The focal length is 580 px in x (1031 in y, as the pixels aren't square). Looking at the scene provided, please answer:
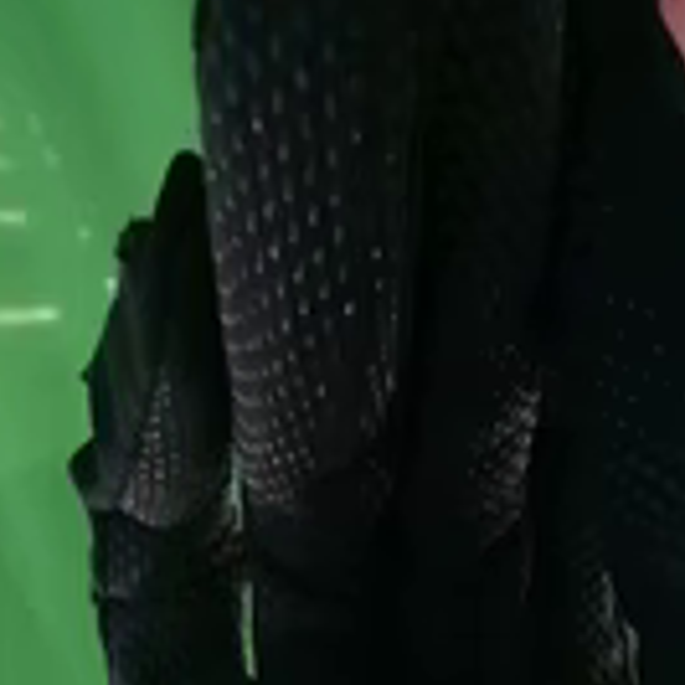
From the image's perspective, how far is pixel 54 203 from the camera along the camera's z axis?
109.3 cm

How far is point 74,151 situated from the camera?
1.094 metres

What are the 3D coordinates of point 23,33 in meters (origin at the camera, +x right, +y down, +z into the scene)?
(-0.551, -0.300, 1.022)

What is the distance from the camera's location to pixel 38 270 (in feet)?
3.610

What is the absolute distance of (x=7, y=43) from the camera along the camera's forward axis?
101.4 centimetres

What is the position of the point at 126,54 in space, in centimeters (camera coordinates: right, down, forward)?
(-40.4, -30.3, 110.4)

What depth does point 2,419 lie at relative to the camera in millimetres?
1117

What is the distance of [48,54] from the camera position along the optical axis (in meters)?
1.046

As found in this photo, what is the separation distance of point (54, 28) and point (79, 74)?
5.8 cm

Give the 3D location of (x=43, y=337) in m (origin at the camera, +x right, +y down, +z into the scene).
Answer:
(-0.570, -0.005, 1.127)

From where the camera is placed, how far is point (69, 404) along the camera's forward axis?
117.1 cm

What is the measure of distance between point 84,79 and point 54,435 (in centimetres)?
39.8

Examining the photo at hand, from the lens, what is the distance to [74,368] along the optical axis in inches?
45.88

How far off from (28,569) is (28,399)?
0.679ft

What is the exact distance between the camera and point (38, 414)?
114.7 centimetres

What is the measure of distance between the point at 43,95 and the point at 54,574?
547 mm
